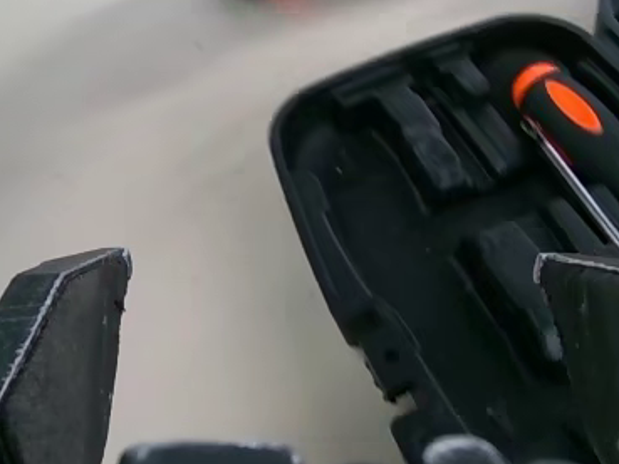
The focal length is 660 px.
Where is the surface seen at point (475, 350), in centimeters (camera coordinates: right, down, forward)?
(5.5, 3.9, 22.0)

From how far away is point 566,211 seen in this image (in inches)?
9.27

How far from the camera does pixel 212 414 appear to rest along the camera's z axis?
223mm

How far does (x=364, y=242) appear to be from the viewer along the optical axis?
24.9cm

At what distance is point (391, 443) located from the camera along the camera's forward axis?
0.21 meters

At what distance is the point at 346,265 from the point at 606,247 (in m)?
0.09

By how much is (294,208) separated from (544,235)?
0.288 feet

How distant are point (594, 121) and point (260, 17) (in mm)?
180

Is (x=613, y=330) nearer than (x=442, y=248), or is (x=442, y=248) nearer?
(x=613, y=330)

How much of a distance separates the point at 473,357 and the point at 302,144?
0.346 feet

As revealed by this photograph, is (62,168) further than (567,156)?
Yes

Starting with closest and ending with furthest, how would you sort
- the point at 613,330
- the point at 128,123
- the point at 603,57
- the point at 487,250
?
1. the point at 613,330
2. the point at 487,250
3. the point at 603,57
4. the point at 128,123

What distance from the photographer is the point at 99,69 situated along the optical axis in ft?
1.11

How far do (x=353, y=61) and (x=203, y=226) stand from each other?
0.12m

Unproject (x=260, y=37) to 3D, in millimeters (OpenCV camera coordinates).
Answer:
(-25, -99, 340)

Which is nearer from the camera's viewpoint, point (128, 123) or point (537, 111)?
point (537, 111)

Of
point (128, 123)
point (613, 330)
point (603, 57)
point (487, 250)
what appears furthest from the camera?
point (128, 123)

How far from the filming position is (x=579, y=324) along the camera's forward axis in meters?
0.09

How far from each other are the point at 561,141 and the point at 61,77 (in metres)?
0.24

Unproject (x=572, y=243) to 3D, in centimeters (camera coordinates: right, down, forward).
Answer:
(8.9, 0.4, 22.6)

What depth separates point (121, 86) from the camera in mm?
328

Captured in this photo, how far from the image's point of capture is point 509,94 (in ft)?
0.90

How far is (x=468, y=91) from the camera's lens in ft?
0.89
